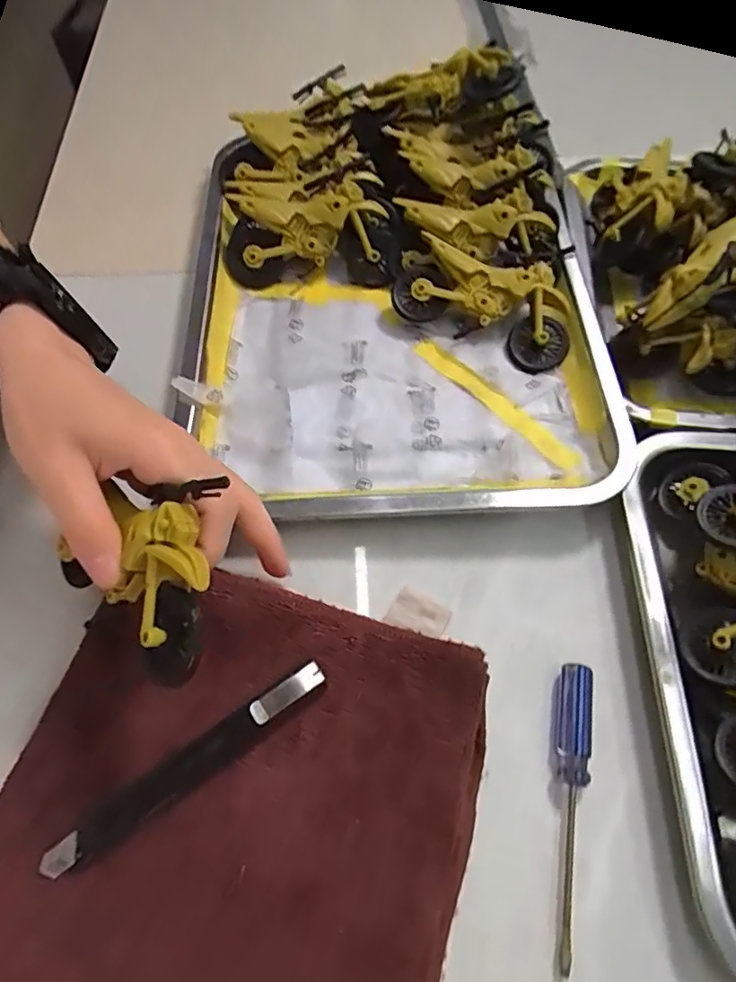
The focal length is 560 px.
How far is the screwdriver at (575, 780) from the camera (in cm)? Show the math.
Edges: (575, 663), (565, 980)
Real span across the view ≈ 14.1 cm
Span in the image = √((575 - 565)² + (980 - 663)²) = 317 px
Depth = focal length × real span / span in the image = 560 × 14.1 / 317 = 24.9 cm
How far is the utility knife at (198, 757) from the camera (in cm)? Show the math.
Edges: (40, 874), (323, 671)
Real span across the view ≈ 15.2 cm
Span in the image = √((323 - 40)² + (874 - 671)²) = 348 px
Depth = focal length × real span / span in the image = 560 × 15.2 / 348 = 24.5 cm
